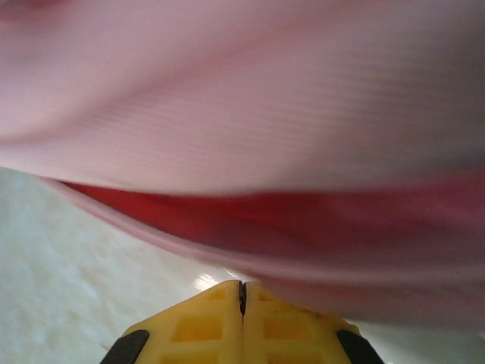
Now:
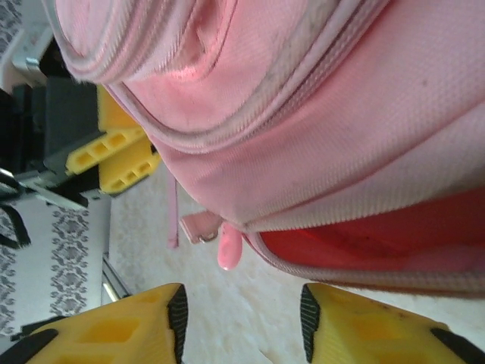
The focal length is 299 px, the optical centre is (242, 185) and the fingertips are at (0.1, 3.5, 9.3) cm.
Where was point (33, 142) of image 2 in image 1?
out of view
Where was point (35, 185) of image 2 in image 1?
out of view
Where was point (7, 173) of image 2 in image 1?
out of view
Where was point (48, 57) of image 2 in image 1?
out of view
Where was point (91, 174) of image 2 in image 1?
out of view
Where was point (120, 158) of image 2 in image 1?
out of view
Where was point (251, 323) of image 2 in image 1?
[93, 313]
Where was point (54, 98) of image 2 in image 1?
out of view
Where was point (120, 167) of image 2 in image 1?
out of view
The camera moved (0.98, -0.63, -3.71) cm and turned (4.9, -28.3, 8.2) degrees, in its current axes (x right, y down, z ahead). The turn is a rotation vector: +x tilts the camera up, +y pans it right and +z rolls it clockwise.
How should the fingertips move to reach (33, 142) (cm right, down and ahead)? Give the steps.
Match in image 1: out of view, so can't triangulate
Estimated depth ≈ 18.1 cm
Right of the camera = (x - centre x) · depth / focal length = (33 - 242) · 18.1 / 299 = -12.7 cm
Down from the camera = (y - centre y) · depth / focal length = (142 - 185) · 18.1 / 299 = -2.6 cm
From the fingertips = (right, down, depth) - fingertips = (-12.7, -2.6, 18.1) - (0.1, 3.5, 9.3) = (-12.8, -6.1, 8.8) cm
Between the fingers? no
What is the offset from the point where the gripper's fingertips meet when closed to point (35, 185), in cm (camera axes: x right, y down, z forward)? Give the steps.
Match in image 1: out of view, so can't triangulate
Estimated depth ≈ 17.9 cm
Right of the camera = (x - centre x) · depth / focal length = (35 - 242) · 17.9 / 299 = -12.4 cm
Down from the camera = (y - centre y) · depth / focal length = (185 - 185) · 17.9 / 299 = 0.0 cm
From the fingertips = (right, down, depth) - fingertips = (-12.4, 0.0, 17.9) - (0.1, 3.5, 9.3) = (-12.5, -3.5, 8.6) cm
Between the fingers? no
